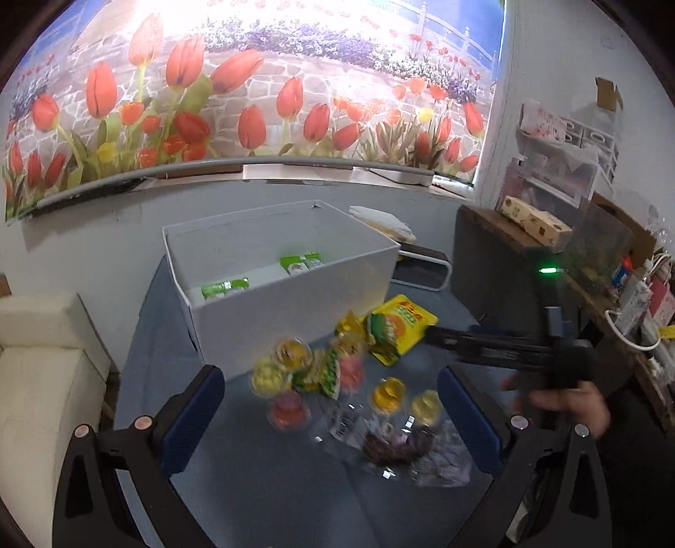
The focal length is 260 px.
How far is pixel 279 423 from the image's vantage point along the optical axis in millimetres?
244

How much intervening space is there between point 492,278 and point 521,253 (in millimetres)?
587

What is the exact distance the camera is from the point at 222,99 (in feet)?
1.240

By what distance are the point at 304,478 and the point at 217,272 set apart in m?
0.346

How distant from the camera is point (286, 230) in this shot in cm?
46.3

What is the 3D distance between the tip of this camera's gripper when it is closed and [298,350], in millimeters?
173

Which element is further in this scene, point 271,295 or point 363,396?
point 363,396

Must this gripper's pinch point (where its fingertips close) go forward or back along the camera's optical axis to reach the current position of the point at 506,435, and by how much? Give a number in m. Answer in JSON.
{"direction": "back", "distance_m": 0.074}

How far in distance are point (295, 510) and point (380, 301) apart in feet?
1.056

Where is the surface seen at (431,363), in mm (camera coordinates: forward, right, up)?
(340, 140, -102)

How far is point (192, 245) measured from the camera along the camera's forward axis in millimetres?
360

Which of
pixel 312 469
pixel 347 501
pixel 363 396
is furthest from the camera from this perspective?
pixel 363 396

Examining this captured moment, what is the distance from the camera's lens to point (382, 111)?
0.517 metres

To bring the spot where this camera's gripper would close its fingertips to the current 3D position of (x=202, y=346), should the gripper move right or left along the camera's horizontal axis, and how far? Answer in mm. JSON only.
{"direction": "left", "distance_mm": 129}

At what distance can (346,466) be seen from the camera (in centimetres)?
21.5

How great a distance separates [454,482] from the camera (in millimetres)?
200

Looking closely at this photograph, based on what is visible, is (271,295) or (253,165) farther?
(253,165)

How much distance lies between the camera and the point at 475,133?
0.644 metres

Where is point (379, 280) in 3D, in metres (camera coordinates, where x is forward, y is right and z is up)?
(0.372, 0.068, 0.016)

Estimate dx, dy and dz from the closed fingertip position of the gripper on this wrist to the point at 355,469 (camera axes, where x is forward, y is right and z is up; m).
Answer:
(0.082, 0.023, -0.142)

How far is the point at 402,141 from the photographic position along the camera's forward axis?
0.593 metres

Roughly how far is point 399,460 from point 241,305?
0.222m

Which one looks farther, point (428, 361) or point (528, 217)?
point (528, 217)

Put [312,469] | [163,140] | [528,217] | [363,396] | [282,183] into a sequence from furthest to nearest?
[528,217]
[282,183]
[163,140]
[363,396]
[312,469]

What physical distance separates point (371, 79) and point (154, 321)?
0.658 metres

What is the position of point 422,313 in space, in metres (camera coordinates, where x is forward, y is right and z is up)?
(0.397, 0.142, -0.036)

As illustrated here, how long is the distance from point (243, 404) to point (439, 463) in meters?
0.227
